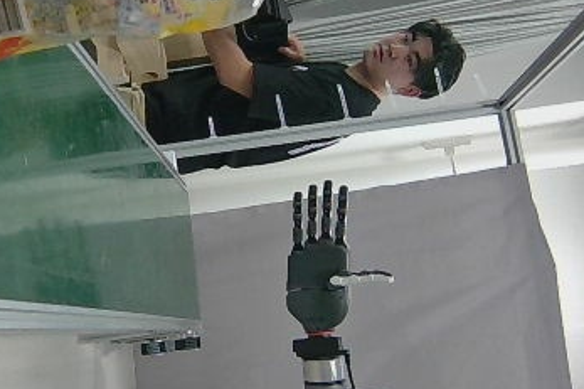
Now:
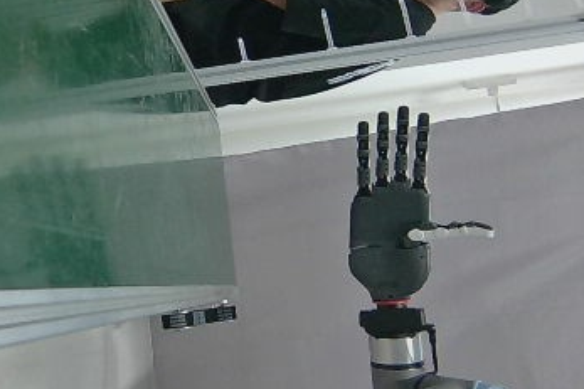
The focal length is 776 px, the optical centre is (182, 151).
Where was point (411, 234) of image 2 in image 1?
[332, 280]
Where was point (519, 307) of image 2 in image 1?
[435, 340]
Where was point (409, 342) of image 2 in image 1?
[332, 364]
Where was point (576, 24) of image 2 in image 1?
[481, 109]
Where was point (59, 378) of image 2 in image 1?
[61, 387]
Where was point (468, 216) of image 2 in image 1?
[395, 264]
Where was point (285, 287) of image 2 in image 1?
[244, 323]
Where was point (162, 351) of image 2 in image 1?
[142, 377]
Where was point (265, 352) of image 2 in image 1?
[227, 378]
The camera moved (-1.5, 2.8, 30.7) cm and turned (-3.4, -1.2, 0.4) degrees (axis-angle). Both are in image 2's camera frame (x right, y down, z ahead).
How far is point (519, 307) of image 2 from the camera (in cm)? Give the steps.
Match in image 1: (435, 340)
Lens distortion: small
Without the rotation = (435, 340) rotated by (3.4, 1.2, -0.4) degrees = (451, 291)
Disparity in x = 451 - 519 = -68 px
Pixels from centre = 451 - 182 = 269 px
Depth = (focal length × move right - pixels from centre × move ahead) / disparity = (776 × (-1.5) - 269 × 30.7) / (-68) = (-1164 - 8258.3) / (-68) = -9422.3 / (-68) = 138.6 cm
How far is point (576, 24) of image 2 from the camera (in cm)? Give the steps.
Match in image 1: (481, 109)
Lens distortion: small
Without the rotation = (481, 109) rotated by (3.4, 1.2, -0.4) degrees = (501, 60)
Disparity in x = 501 - 576 = -75 px
Pixels from centre = 501 - 182 = 319 px
Depth = (focal length × move right - pixels from centre × move ahead) / disparity = (776 × (-1.5) - 319 × 30.7) / (-75) = (-1164 - 9793.3) / (-75) = -10957.3 / (-75) = 146.1 cm
